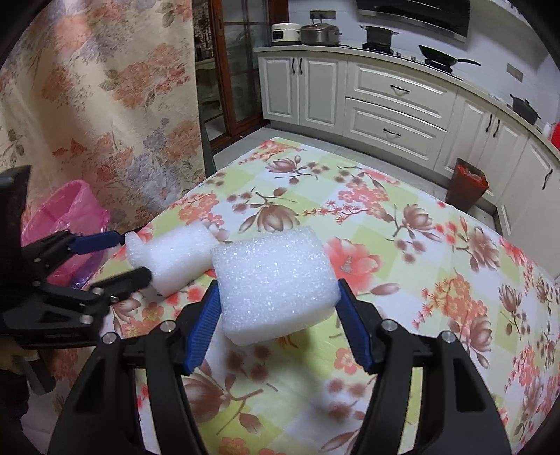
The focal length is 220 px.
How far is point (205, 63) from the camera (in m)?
1.969
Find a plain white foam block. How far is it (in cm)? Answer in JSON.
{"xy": [277, 281], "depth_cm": 10.9}
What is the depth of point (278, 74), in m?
1.379
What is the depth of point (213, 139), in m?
1.767
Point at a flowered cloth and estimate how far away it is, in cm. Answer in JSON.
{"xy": [434, 271], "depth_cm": 19.5}
